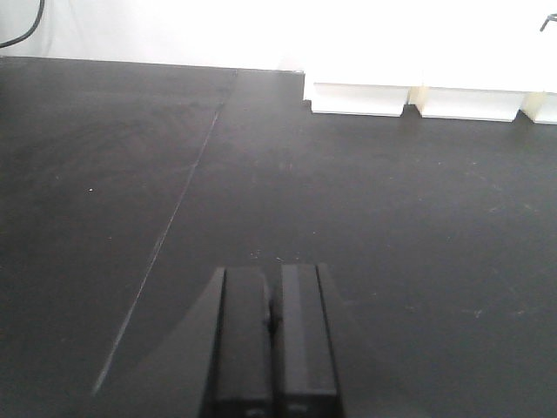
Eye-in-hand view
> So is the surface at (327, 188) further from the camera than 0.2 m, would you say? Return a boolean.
True
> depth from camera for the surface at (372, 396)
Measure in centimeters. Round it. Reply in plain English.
The range from the camera to the surface at (372, 396) is 7 cm.
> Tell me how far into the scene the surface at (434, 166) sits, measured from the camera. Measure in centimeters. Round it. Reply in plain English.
The range from the camera to the surface at (434, 166) is 49 cm.
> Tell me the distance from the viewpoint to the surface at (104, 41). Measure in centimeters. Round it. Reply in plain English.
The distance from the camera to the surface at (104, 41) is 80 cm.
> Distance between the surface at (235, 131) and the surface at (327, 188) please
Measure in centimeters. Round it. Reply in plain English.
The Euclidean distance from the surface at (235, 131) to the surface at (327, 188) measures 17 cm.
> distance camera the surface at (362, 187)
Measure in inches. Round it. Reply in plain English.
The range from the camera to the surface at (362, 187) is 18 in.
